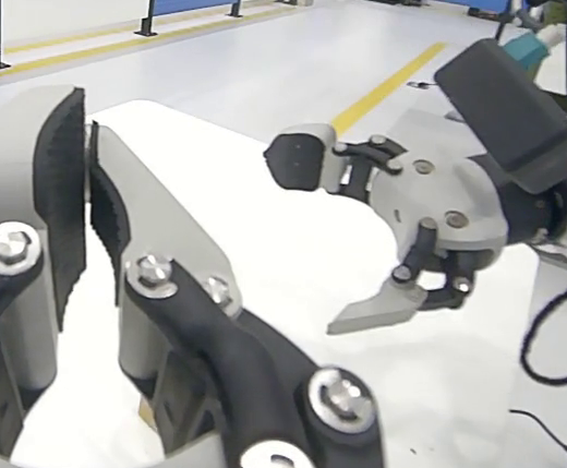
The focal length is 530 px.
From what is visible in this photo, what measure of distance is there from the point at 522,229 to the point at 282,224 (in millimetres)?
314

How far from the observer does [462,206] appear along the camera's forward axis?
34.6 centimetres

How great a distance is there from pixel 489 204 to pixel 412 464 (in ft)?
0.63

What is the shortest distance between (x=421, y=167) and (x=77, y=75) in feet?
8.19

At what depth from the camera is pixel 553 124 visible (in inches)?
10.44

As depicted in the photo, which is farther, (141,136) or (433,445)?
(141,136)

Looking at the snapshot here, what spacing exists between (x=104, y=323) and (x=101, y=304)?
2.2 cm

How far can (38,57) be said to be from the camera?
8.381 feet

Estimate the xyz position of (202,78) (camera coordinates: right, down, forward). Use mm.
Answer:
(-416, -859, 2876)

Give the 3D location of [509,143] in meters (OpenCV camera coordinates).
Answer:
(0.100, -0.042, 0.274)

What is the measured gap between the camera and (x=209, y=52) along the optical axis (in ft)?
10.76

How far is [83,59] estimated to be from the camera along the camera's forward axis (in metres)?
2.68

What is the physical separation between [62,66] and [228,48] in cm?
126.7

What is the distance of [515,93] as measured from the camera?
272mm

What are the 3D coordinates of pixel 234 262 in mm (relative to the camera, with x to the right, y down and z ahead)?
(-47, 29, 551)

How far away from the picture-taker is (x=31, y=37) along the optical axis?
102.07 inches

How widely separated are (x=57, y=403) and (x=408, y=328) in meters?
0.32

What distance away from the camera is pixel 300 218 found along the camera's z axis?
0.66m

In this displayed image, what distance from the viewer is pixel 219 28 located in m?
3.83

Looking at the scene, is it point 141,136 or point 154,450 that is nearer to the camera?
point 154,450
